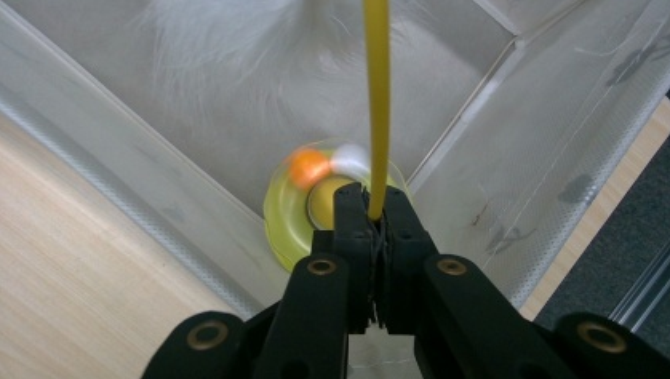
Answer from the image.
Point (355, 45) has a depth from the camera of 30.2 cm.
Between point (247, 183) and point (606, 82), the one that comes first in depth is point (606, 82).
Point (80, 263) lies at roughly 28.8 cm from the camera.
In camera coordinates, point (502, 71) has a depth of 30.4 cm.
